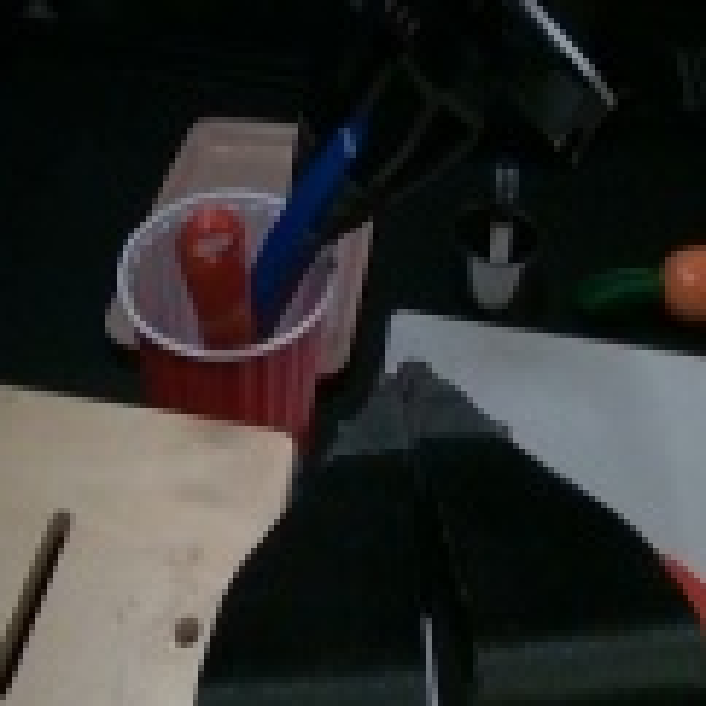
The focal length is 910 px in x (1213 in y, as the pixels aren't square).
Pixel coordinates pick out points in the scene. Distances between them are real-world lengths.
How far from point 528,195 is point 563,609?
58.9 cm

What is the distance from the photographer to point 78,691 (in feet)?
0.910

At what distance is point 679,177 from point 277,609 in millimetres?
663

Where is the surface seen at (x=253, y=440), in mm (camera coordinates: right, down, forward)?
(-37, 24, 343)

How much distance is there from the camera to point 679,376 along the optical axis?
1.775ft

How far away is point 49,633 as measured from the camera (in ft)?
0.946

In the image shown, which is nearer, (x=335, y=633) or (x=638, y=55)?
(x=335, y=633)

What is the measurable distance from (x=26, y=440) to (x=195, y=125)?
0.366m

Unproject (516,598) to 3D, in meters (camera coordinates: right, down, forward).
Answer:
(0.015, 0.017, 0.084)

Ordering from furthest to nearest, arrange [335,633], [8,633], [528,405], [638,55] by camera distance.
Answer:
[638,55] > [528,405] > [8,633] > [335,633]

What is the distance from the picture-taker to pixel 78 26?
0.743 meters

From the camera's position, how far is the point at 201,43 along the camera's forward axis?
74.5 cm

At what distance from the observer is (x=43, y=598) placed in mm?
304

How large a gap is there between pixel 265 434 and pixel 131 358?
0.655 ft

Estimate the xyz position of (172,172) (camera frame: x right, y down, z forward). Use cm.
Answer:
(-12.6, -9.5, 63.1)

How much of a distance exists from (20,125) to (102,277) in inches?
6.32

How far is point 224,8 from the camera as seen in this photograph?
792 millimetres

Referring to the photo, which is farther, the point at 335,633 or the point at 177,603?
the point at 177,603

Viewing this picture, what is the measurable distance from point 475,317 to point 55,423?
0.292 meters

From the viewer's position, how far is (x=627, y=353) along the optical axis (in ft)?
1.810

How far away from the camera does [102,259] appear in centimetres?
57.4

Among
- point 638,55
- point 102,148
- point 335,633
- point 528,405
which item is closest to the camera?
point 335,633
